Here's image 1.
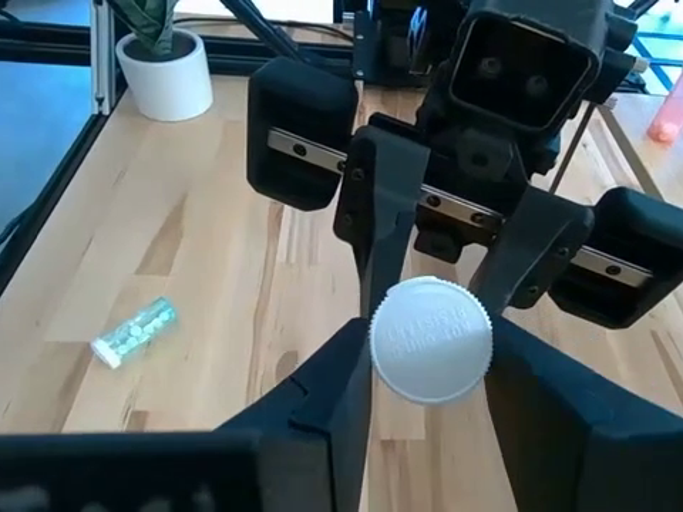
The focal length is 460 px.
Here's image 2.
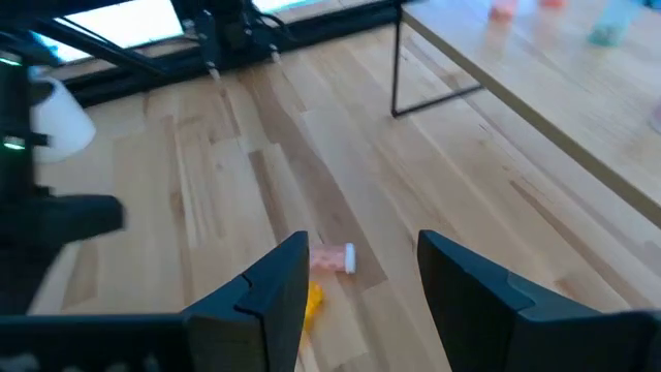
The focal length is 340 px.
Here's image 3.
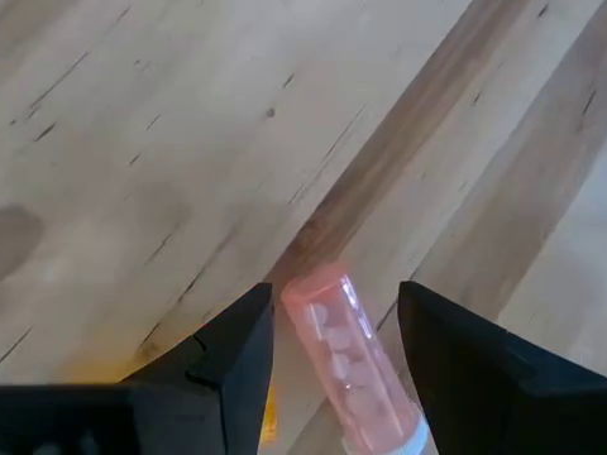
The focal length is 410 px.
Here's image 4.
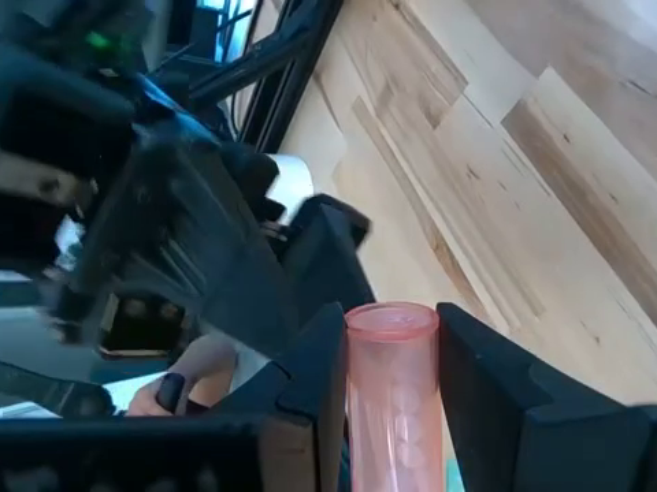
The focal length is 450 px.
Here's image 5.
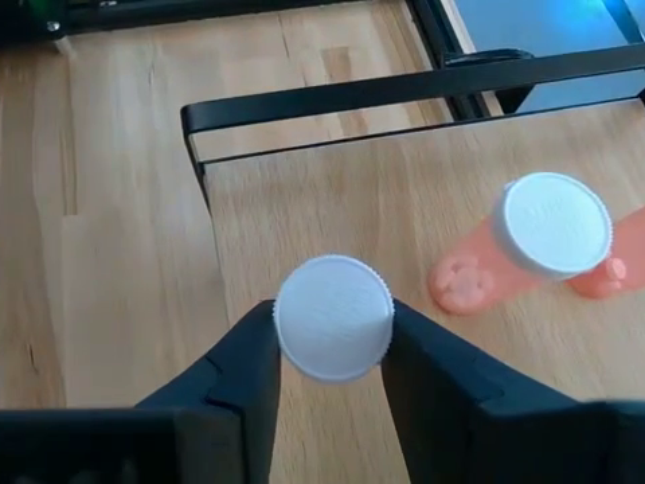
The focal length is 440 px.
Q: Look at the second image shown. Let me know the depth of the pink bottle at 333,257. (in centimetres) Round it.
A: The pink bottle at 333,257 sits about 32 cm away.
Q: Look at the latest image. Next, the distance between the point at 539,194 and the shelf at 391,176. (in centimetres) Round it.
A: roughly 7 cm
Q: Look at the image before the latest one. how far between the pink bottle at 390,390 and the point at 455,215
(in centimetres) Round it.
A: Roughly 24 cm in a straight line.
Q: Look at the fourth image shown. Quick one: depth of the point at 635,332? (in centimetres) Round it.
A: Looks like 22 cm.
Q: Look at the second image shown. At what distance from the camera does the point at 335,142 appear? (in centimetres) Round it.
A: About 44 cm from the camera.
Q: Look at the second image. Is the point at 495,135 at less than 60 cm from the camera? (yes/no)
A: yes
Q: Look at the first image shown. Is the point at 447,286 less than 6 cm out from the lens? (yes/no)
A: no
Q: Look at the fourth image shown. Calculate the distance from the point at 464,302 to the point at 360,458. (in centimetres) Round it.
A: Approximately 23 cm.
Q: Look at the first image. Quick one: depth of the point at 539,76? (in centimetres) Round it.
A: The camera is 16 cm from the point at 539,76.
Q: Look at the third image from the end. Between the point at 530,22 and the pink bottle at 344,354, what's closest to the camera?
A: The pink bottle at 344,354, it seems.
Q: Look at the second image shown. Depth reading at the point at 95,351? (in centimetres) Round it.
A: About 4 cm.
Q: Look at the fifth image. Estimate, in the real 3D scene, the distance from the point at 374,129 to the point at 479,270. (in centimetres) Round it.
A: They're about 24 cm apart.
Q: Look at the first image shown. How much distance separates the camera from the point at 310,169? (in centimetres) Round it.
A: Looks like 21 cm.
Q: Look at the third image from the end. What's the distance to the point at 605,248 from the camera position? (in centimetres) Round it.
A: 18 cm or so.
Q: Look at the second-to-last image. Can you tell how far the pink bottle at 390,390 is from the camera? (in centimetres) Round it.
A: Depth: 10 cm.
